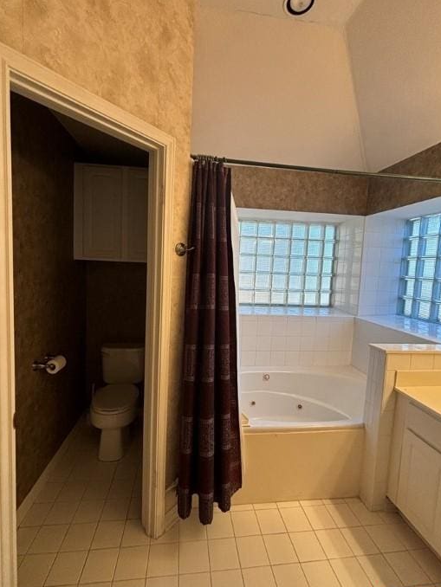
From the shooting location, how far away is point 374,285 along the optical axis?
282 centimetres

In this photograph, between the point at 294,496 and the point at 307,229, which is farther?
the point at 307,229

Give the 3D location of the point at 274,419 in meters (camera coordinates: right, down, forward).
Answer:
(0.48, 1.12, 2.55)

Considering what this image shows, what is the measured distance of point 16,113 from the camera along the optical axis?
54.5 inches

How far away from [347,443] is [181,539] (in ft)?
3.59

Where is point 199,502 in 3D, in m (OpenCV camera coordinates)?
(-0.11, 1.06, 1.44)

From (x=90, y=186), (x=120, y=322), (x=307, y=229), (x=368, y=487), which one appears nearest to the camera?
(x=368, y=487)

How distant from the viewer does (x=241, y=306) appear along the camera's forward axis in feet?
10.0

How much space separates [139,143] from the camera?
3.89ft

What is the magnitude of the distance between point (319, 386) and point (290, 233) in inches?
62.5

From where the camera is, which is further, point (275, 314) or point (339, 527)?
point (275, 314)

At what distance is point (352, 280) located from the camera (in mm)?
2904

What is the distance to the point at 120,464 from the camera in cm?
201

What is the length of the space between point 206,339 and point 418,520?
1.41m

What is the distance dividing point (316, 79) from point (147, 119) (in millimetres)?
1623

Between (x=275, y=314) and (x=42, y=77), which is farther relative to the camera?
(x=275, y=314)

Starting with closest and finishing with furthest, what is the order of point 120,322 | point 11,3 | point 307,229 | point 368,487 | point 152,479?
1. point 11,3
2. point 152,479
3. point 368,487
4. point 120,322
5. point 307,229

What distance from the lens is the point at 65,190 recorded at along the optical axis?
2056mm

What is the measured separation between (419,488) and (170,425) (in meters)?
1.31

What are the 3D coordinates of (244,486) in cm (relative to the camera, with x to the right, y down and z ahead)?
(14, 116, 172)

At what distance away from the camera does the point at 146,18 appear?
1.10 meters

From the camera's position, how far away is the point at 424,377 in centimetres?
168

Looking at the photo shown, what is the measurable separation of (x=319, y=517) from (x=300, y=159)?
266 cm
